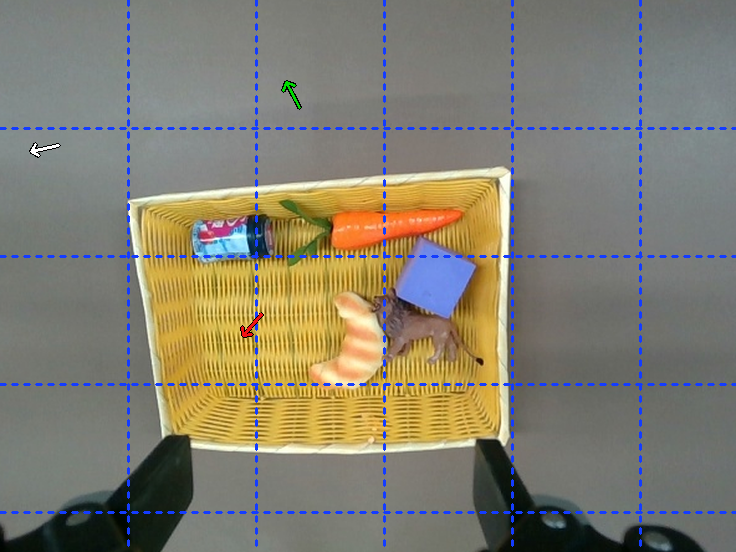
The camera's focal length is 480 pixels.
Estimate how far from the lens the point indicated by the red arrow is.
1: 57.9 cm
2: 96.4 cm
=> 1
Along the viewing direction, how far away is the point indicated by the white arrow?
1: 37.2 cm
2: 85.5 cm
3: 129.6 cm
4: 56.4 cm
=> 4
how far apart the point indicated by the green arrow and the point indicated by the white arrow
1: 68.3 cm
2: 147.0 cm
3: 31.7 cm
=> 3
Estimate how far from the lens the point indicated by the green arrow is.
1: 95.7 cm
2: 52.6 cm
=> 2
